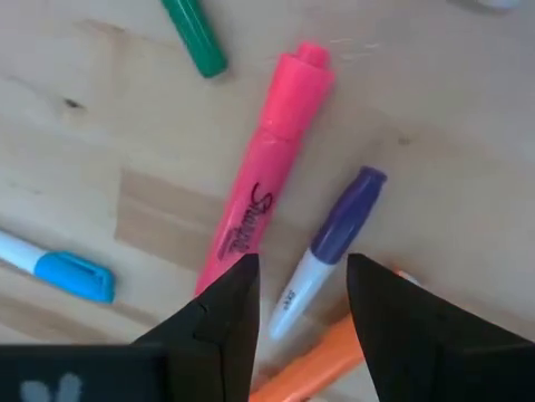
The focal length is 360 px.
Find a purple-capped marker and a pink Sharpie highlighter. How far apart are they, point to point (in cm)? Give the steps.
Purple-capped marker: at (350, 211), depth ≈ 12.1 cm
Pink Sharpie highlighter: at (303, 78), depth ≈ 10.6 cm
Gap in the image plane ≈ 4.3 cm
Depth gap = 12.1 - 10.6 = 1.5 cm
Straight-line distance = √(gap in the image plane² + depth gap²) = √(4.3² + 1.5²) = 4.6 cm
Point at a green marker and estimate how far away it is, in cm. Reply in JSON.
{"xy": [212, 56], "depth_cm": 11.6}
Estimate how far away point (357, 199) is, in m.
0.120
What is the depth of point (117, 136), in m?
0.142
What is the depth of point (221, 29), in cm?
11.8
